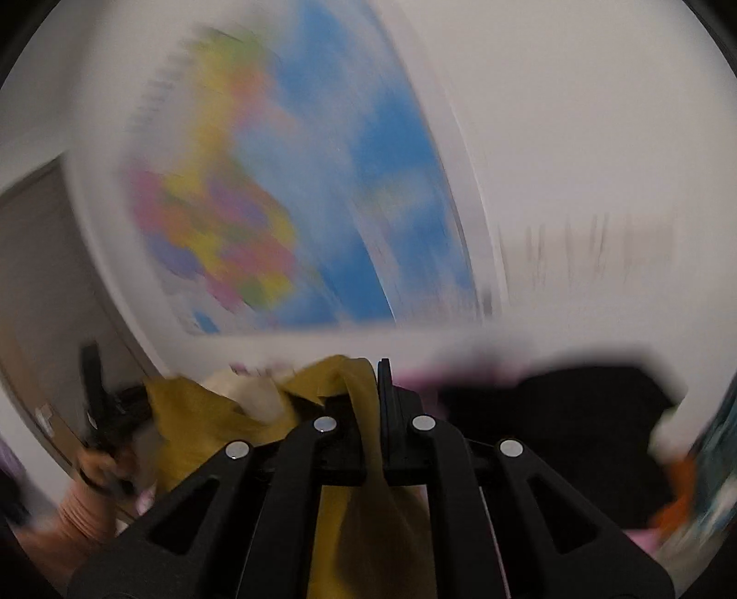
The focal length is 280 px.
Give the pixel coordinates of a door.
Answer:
[42,277]

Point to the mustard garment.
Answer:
(364,507)

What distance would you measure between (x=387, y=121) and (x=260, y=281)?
0.40 meters

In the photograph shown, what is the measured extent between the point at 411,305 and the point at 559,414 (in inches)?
10.57

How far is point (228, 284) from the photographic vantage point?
0.61 m

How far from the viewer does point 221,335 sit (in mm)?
740

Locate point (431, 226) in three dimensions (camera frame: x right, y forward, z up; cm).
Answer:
(8.0, 34.9, 9.8)

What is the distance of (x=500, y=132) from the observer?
247 millimetres

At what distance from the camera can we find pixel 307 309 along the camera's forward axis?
1.765 ft

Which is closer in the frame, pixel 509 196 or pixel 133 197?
pixel 509 196

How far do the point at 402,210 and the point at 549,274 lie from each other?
0.693ft

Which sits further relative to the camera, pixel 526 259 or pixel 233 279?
pixel 233 279

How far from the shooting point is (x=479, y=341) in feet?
1.38

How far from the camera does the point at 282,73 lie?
11.77 inches

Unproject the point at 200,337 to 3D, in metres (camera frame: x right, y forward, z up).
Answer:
(-0.544, 0.809, -0.109)

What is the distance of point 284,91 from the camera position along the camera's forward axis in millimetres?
315

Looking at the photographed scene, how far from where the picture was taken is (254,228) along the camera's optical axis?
0.49 meters

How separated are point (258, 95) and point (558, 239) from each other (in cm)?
47.8

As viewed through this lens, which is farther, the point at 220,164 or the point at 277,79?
the point at 220,164
